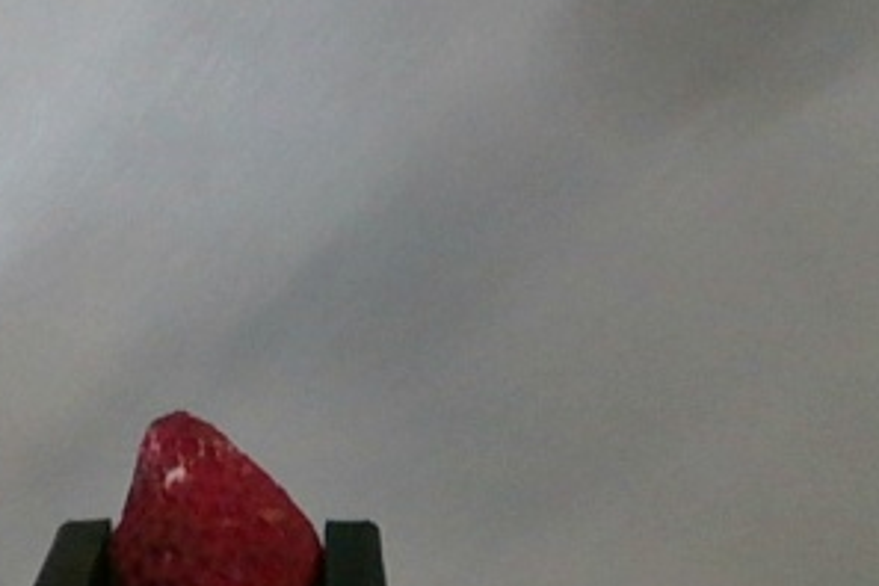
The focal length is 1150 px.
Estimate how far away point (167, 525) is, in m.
0.137
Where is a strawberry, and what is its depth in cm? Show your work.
Pixel: (211, 546)
Edges: (110, 565), (321, 565)
Apparent size = 321 - 110 = 211 px
Actual size ≈ 2.6 cm
Depth = focal length · actual size / apparent size = 1150 · 2.6 / 211 = 14.2 cm
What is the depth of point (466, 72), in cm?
24.0
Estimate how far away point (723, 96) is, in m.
0.227
